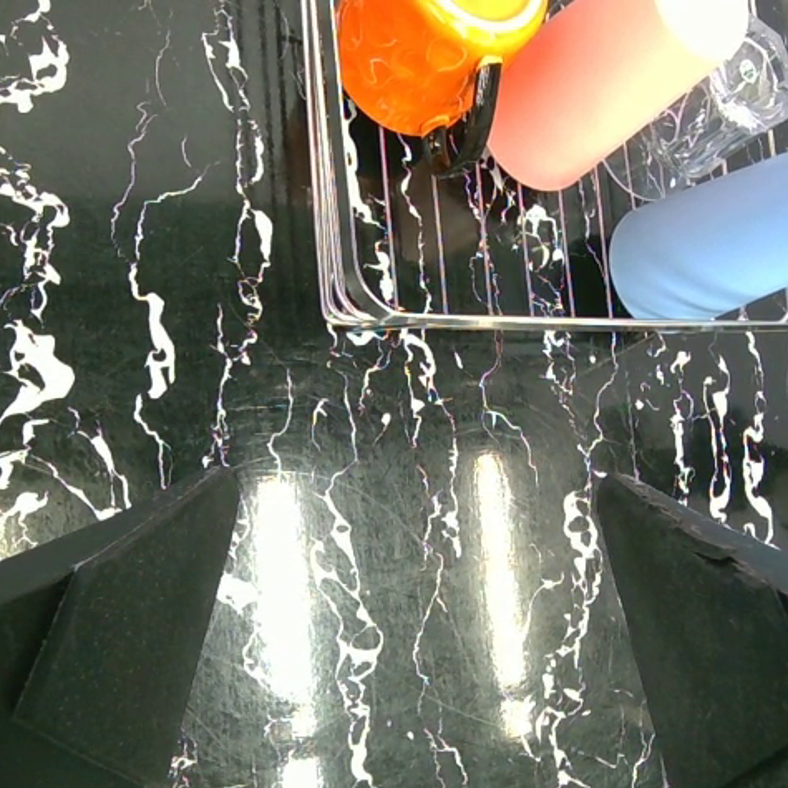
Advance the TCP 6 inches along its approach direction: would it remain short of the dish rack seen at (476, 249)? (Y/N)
Y
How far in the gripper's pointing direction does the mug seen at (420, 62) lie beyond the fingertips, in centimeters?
23.6
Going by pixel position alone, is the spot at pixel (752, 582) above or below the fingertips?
below
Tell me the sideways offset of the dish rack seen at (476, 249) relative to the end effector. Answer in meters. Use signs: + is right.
0.033
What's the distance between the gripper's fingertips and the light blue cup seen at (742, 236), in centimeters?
27.3
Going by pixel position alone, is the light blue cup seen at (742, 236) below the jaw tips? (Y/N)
N
